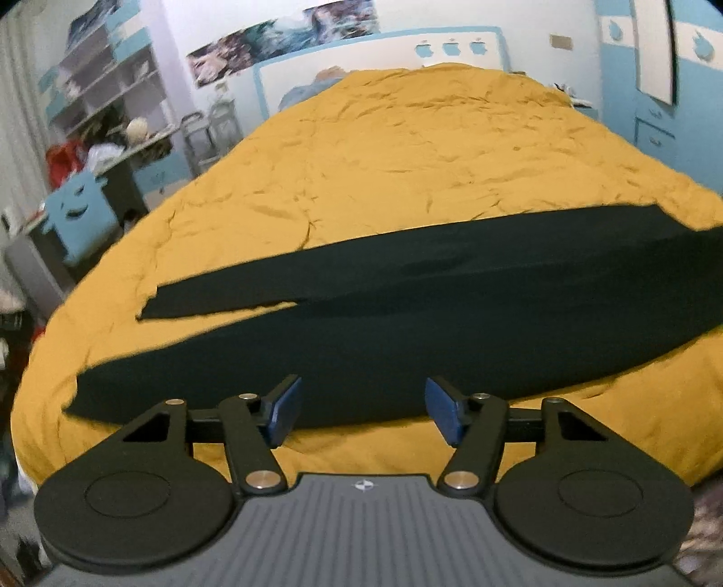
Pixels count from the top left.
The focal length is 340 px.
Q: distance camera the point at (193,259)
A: about 57.5 centimeters
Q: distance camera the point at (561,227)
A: about 43.6 centimeters
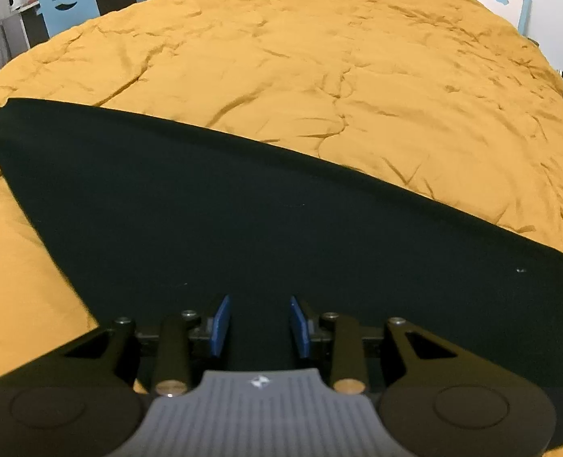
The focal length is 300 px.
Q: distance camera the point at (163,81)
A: about 40.1 centimeters
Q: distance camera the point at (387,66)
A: about 47.9 centimeters
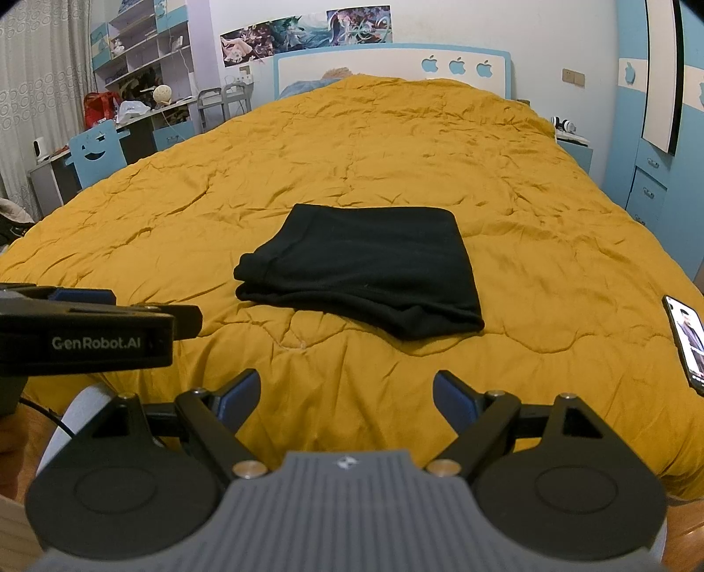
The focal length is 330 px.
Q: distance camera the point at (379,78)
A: about 150.0 centimeters
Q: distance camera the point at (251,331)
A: about 27.9 centimeters
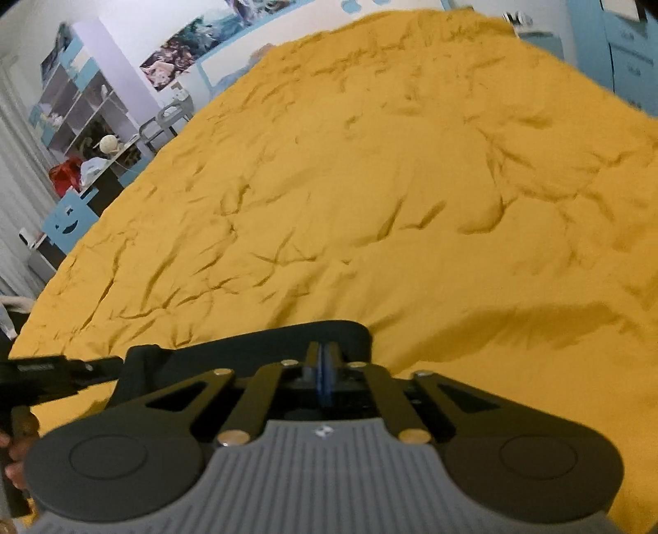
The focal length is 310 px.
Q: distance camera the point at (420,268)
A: about 21.4 centimeters
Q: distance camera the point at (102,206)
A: about 177.8 centimeters
